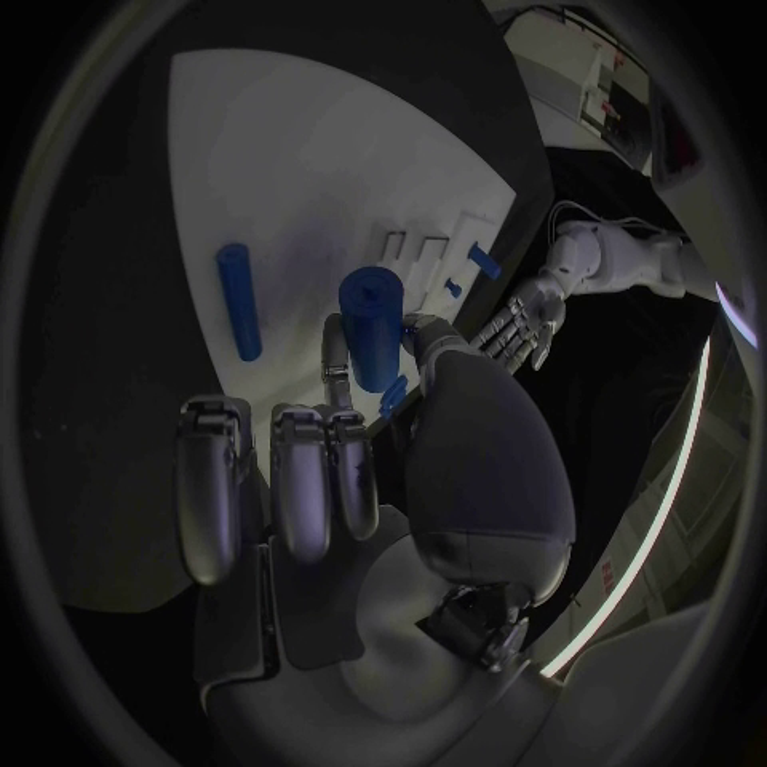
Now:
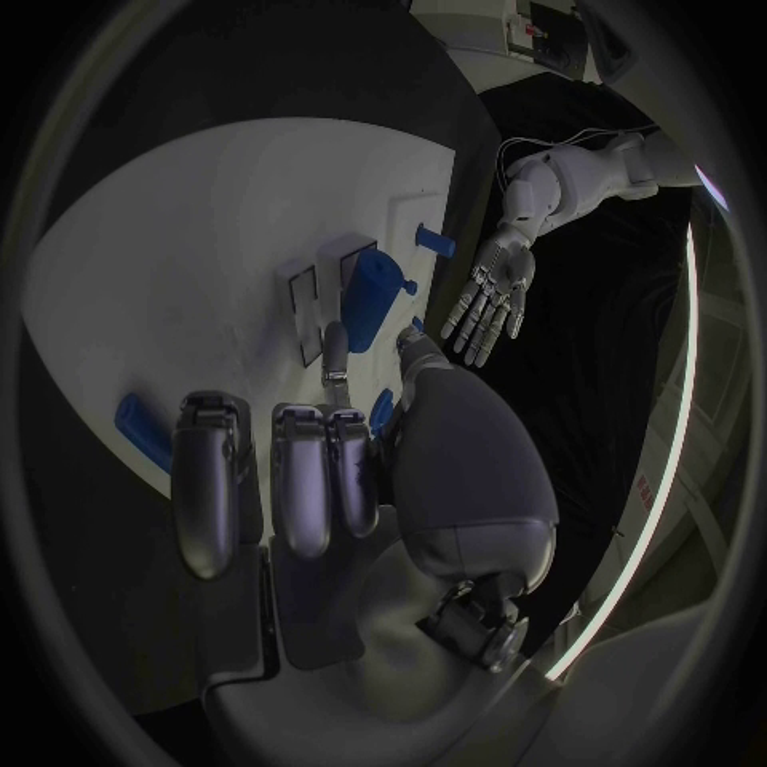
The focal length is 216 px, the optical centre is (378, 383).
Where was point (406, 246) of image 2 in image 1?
[461, 255]
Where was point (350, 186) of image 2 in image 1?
[442, 186]
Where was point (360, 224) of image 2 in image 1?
[438, 219]
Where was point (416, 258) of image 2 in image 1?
[463, 269]
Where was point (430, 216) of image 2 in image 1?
[484, 239]
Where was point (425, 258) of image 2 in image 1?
[471, 271]
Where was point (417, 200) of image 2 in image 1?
[479, 222]
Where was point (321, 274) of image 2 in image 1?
[408, 242]
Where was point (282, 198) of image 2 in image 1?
[401, 169]
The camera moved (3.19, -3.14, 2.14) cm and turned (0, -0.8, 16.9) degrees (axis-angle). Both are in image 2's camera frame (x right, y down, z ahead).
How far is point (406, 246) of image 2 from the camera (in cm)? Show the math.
Same point in image 1: (461, 255)
Lens distortion: too large to triangulate
Estimated depth: about 20.4 cm
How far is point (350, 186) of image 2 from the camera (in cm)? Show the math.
Same point in image 1: (442, 186)
Lens distortion: too large to triangulate
Estimated depth: about 11.7 cm
